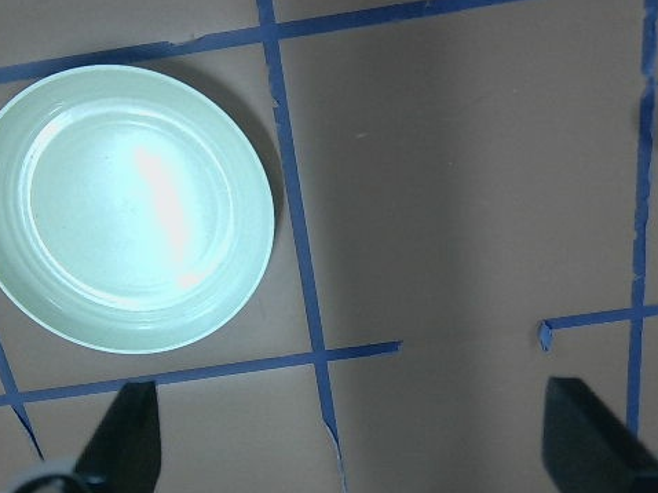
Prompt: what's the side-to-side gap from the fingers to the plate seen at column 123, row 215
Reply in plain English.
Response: Probably 14.1 cm left.

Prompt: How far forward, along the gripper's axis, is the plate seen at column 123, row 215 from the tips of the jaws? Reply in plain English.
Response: 28.0 cm or so.

